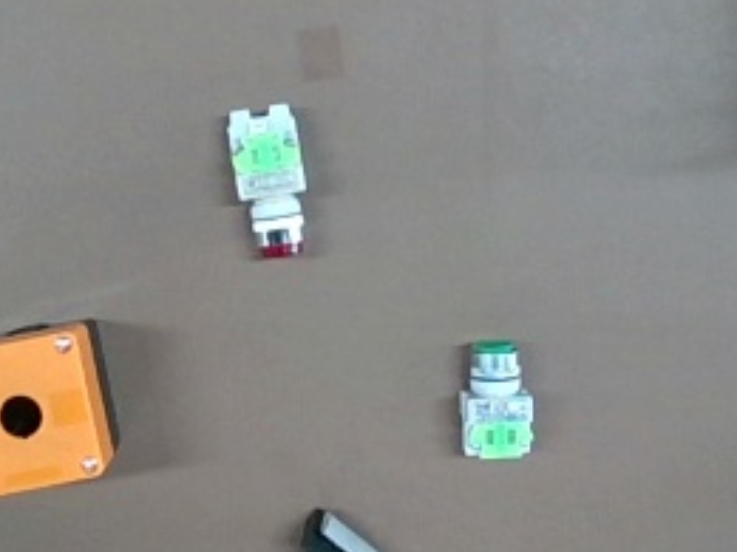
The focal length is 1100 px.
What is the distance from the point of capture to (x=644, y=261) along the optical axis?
0.64 m

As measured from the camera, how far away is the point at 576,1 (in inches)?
24.52

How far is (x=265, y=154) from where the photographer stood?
1.943 ft

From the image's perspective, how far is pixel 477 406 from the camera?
61.3 cm

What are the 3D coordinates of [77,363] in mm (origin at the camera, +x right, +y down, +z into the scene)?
(-147, 44, 556)

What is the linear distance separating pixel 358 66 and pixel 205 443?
0.755 ft

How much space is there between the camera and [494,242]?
0.63 metres

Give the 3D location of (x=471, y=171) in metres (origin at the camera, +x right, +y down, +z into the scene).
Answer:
(0.059, -0.060, 0.626)

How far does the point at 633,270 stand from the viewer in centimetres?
63.8

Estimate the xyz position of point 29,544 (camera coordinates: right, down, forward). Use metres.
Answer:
(-0.192, 0.152, 0.623)

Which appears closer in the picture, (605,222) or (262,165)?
(262,165)

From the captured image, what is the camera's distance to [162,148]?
611mm

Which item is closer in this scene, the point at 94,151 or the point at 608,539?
the point at 94,151

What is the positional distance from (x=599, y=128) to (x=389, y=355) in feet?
0.58

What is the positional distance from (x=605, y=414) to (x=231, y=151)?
0.26 m

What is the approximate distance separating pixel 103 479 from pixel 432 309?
21.0 centimetres

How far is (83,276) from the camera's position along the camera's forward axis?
61.3 centimetres

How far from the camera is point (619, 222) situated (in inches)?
25.01

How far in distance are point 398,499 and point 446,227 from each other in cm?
15.9

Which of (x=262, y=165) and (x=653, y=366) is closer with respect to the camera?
(x=262, y=165)

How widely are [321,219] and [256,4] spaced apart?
125 millimetres
